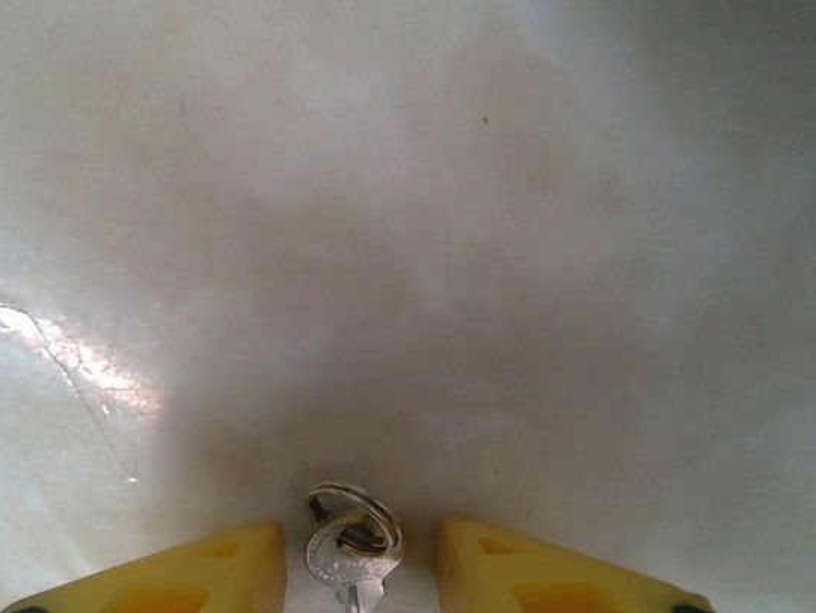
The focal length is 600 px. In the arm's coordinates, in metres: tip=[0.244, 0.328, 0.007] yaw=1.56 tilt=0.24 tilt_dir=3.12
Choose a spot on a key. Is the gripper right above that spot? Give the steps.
Key: at (349, 553)
Spot straight below the gripper: (361, 544)
Error right in the image ~ -0.002 m
Error up in the image ~ -0.001 m
Image right, in the arm's axes = (cos(yaw), sin(yaw)) = (cos(1.56), sin(1.56)) = (0.011, 1.000)
Image up, in the arm's axes = (-sin(yaw), cos(yaw)) = (-1.000, 0.011)
Move = error right * image right + error up * image up = -0.002 * (0.011, 1.000) + (-0.001) * (-1.000, 0.011) = (0.001, -0.002) m
Goal = tip + move = (0.244, 0.328) + (0.001, -0.002) = (0.245, 0.326) m
Distance to move = sqrt(0.001**2 + (-0.002)**2) = 0.002 m
Lined up (within 0.02 m)? 0.002 < 0.02, so yes
